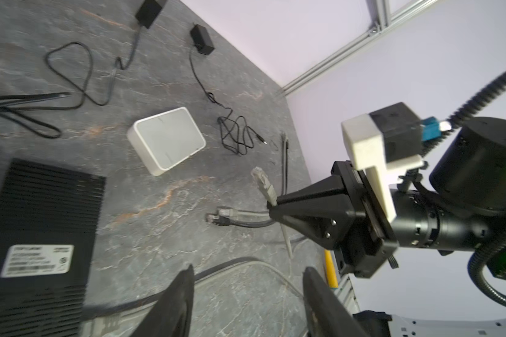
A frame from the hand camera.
Prompt: Which side edge of the frame is the small white box at x=165, y=137 farthest from: right or left?
Response: right

Prompt: Which side of the frame should the arm head for if it wants to avoid the black plug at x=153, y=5: left or right?
Response: right

Prompt: To place a caption next to the black plug outside the gap between the black plug and the gripper, should it sit to the right or left of the black plug?
Response: left

